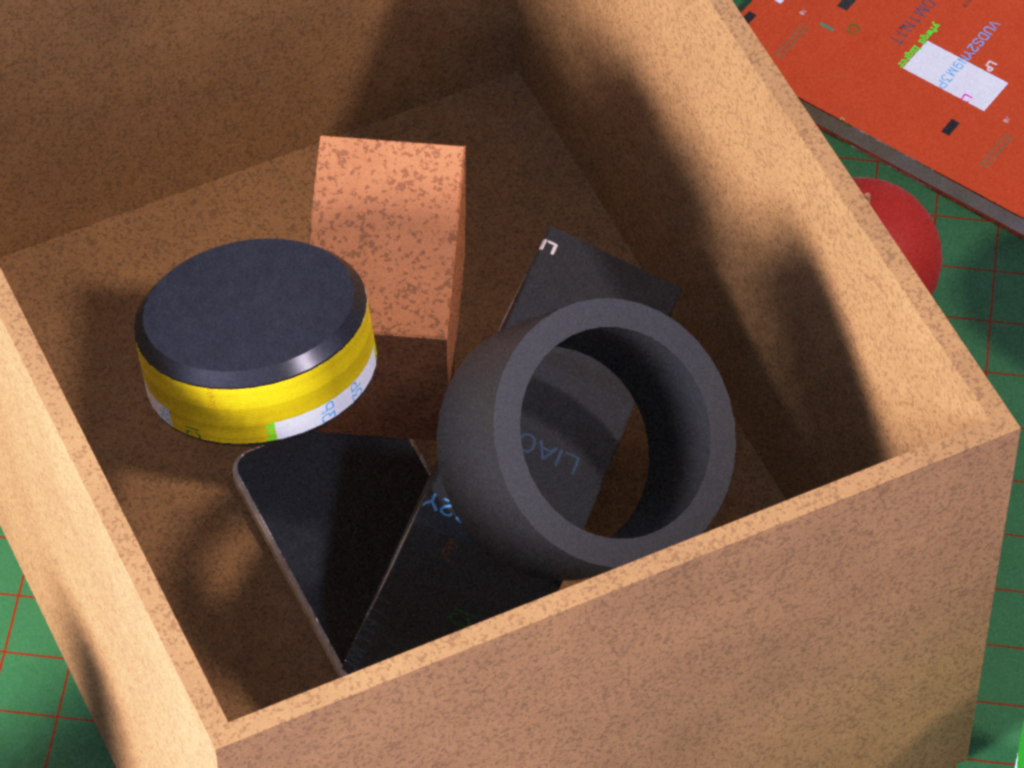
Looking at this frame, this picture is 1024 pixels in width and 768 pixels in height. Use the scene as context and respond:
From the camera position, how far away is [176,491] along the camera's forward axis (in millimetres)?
1625

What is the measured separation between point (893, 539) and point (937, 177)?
354mm

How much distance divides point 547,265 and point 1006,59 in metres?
0.291

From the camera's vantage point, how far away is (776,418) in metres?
1.594

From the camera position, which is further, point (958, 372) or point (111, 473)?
point (111, 473)

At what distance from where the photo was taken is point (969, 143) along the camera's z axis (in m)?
1.717

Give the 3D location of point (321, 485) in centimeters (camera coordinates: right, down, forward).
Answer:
(-7.7, 4.1, 161.6)

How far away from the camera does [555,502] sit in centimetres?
147.6

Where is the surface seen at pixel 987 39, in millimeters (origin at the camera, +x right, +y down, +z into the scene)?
(209, -151, 1752)

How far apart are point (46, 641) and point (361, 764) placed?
10.81 inches

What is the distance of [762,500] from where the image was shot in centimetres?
162.0

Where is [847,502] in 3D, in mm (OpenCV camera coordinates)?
(114, 40, 1359)

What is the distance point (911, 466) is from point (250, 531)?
0.349m

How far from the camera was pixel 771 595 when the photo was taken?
4.542 feet

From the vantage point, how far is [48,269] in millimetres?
1694

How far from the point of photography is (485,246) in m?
1.699

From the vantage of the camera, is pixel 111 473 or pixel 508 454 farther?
pixel 111 473

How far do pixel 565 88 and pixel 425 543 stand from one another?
31.3 centimetres

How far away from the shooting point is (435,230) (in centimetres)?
150.3

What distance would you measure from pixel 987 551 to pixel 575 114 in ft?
1.160

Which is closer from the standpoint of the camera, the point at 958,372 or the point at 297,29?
the point at 958,372
